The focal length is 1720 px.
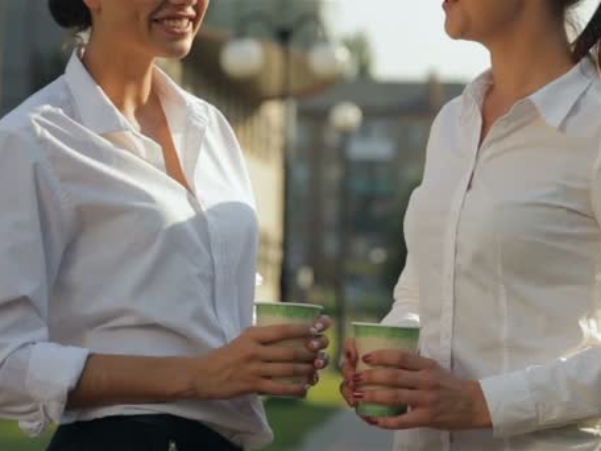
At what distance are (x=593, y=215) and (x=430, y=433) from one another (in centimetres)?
52

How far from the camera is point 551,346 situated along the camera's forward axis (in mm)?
3095

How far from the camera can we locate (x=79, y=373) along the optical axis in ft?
10.1

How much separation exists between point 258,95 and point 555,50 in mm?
43023

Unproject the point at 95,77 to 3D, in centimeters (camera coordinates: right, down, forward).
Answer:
(-40, -29, 340)

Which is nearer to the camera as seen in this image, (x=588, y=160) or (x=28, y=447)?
(x=588, y=160)

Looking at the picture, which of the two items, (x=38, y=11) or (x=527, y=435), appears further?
(x=38, y=11)

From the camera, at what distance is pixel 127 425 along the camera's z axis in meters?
3.20

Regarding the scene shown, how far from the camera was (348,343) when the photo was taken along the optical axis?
3.11 m

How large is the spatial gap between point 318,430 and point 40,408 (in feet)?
51.9

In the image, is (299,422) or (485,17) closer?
(485,17)

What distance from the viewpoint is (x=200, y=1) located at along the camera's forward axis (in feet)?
11.2

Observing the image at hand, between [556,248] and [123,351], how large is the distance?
0.82m

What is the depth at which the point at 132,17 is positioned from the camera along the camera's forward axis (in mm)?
3324

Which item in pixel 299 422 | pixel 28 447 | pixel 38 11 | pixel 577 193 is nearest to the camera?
pixel 577 193

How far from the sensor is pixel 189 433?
3.25 metres

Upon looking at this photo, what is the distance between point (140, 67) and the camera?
3.41m

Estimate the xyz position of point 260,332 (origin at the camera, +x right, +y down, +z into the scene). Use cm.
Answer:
(-7, 19, 302)

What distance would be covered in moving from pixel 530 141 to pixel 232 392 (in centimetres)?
71

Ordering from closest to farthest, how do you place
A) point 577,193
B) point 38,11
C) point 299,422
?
point 577,193 → point 299,422 → point 38,11

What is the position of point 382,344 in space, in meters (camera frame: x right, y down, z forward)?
(0.14, 0.21, 3.02)

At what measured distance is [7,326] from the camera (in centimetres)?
308

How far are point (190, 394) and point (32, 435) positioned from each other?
13.9 inches
